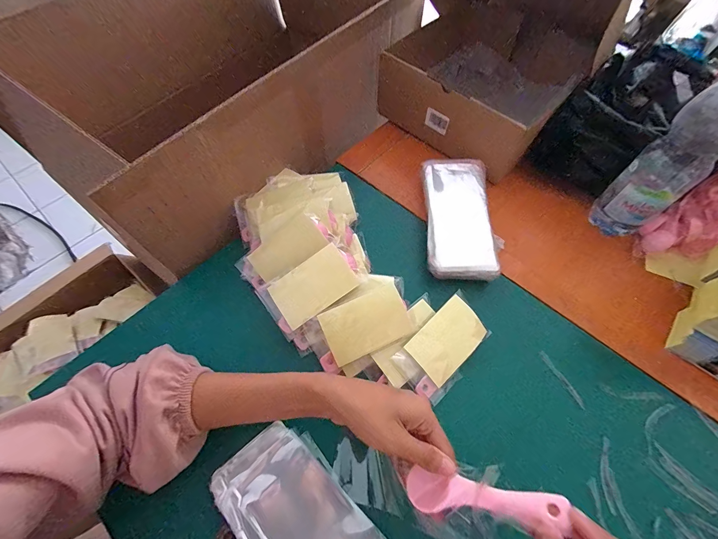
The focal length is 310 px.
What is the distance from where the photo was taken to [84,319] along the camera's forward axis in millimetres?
678

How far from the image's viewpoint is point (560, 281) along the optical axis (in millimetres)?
423

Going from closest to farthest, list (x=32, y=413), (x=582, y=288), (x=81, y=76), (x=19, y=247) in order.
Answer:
(x=32, y=413) < (x=582, y=288) < (x=81, y=76) < (x=19, y=247)

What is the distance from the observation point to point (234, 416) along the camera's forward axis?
28.7 centimetres

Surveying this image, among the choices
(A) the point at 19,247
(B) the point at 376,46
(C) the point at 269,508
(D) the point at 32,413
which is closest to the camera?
(D) the point at 32,413

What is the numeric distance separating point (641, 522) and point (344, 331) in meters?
0.335

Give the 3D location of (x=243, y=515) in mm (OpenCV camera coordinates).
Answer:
(-103, 218, 278)

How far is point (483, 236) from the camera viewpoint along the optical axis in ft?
1.326

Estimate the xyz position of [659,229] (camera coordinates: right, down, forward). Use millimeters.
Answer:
(406, -54, 424)

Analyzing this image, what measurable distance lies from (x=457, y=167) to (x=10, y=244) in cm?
173.1

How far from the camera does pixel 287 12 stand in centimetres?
68.3

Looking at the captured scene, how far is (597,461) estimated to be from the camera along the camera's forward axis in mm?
319

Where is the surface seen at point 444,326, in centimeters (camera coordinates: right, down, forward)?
(9.9, 6.6, 36.2)

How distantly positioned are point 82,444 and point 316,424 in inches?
7.46

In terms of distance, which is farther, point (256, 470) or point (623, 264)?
point (623, 264)

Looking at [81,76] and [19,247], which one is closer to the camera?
[81,76]

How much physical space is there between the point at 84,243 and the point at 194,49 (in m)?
1.069

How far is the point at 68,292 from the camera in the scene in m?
0.703

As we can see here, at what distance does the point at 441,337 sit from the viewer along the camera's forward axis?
357mm

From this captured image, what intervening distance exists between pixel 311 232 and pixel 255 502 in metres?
0.272

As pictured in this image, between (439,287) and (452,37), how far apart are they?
0.468 m

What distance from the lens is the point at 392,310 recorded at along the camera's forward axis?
35.6 cm

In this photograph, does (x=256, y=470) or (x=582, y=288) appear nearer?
(x=256, y=470)
